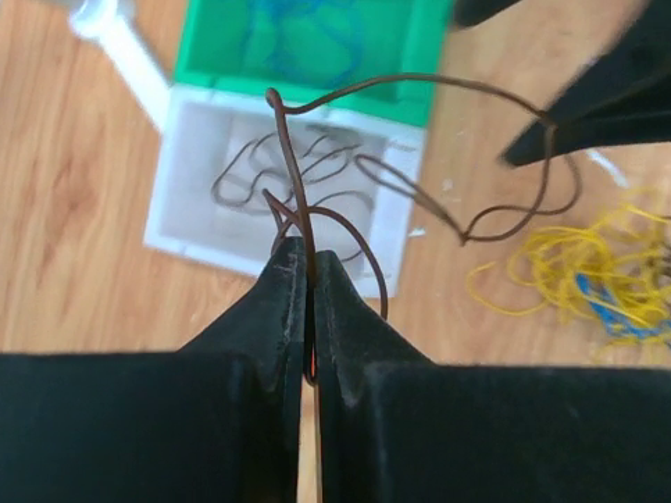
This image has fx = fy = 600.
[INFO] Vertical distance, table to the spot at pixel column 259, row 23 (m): 0.000
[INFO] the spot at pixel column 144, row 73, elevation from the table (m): 0.020
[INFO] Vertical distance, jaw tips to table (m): 0.308
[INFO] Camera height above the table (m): 0.448
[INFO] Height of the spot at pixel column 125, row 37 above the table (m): 0.020
